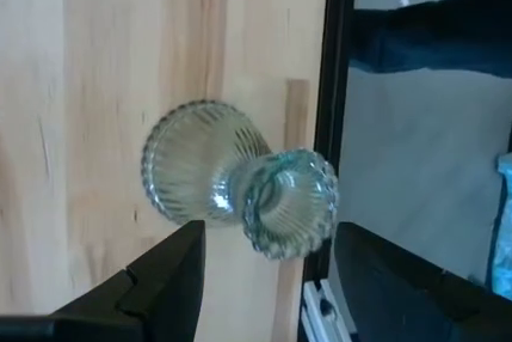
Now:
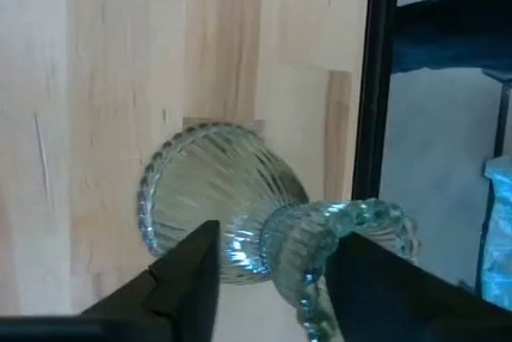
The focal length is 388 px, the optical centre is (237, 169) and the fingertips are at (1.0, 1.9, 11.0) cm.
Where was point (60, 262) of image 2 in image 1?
[59, 234]
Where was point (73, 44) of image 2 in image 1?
[69, 62]
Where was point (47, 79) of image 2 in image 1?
[49, 90]
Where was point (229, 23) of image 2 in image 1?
[198, 40]
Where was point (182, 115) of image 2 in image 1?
[158, 116]
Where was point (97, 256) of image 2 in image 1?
[88, 231]
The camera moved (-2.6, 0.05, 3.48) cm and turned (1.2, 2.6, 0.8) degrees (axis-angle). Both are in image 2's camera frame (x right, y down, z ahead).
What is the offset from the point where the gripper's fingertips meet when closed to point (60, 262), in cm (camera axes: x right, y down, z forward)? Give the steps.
Match in image 1: (59, 234)
Lens distortion: small
Without the rotation = (59, 234) rotated by (-1.2, -2.6, -0.8) degrees = (37, 247)
Disparity in x = 37 - 60 = -23 px
Pixels from centre = 37 - 237 = -200 px
Depth = (focal length * move right - pixels from centre * move ahead) / disparity = (388 * (-2.6) - (-200) * 3.48) / (-23) = (-1008.8 - (-696)) / (-23) = -312.8 / (-23) = 13.6 cm
Right of the camera = (x - centre x) * depth / focal length = (60 - 237) * 13.6 / 388 = -6.2 cm
Down from the camera = (y - centre y) * depth / focal length = (262 - 169) * 13.6 / 388 = 3.3 cm
Offset = (right, down, depth) - fingertips = (-6.2, 3.3, 13.6) - (1.0, 1.9, 11.0) = (-7.2, 1.4, 2.6) cm
Between the fingers? no
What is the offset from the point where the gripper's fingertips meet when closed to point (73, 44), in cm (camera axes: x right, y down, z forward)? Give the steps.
Match in image 1: (69, 62)
Lens distortion: small
Without the rotation = (69, 62) rotated by (-1.2, -2.6, -0.8) degrees = (47, 71)
Disparity in y = 71 - 44 = 27 px
Pixels from centre = 71 - 169 = -98 px
Depth = (focal length * move down - pixels from centre * move ahead) / disparity = (388 * 0.05 - (-98) * 3.48) / 27 = (19.4 - (-341.04)) / 27 = 360.44 / 27 = 13.3 cm
Right of the camera = (x - centre x) * depth / focal length = (73 - 237) * 13.3 / 388 = -5.6 cm
Down from the camera = (y - centre y) * depth / focal length = (44 - 169) * 13.3 / 388 = -4.3 cm
Offset = (right, down, depth) - fingertips = (-5.6, -4.3, 13.3) - (1.0, 1.9, 11.0) = (-6.6, -6.2, 2.3) cm
Between the fingers? no
